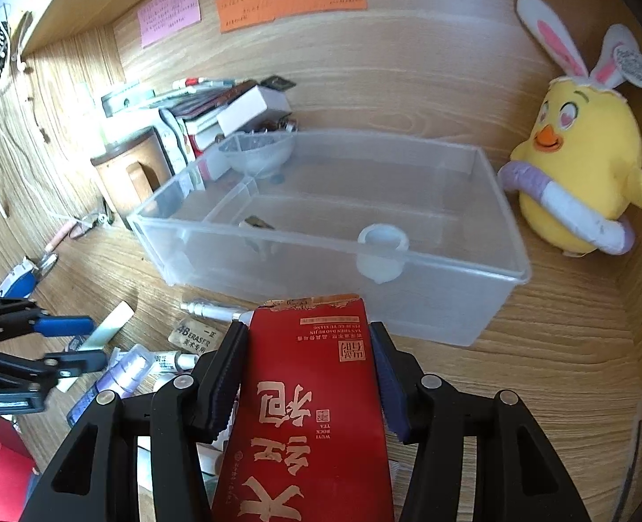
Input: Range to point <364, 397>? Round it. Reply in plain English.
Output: It's roughly 9 centimetres from the lens.
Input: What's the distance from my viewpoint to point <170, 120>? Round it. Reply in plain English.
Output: 27 centimetres, roughly.
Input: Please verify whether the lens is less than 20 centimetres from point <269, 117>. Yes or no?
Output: No.
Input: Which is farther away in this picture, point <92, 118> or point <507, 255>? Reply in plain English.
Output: Point <92, 118> lies farther out.
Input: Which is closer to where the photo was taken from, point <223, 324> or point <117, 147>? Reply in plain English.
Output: It's point <223, 324>.
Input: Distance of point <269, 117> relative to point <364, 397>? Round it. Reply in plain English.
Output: About 33 centimetres.
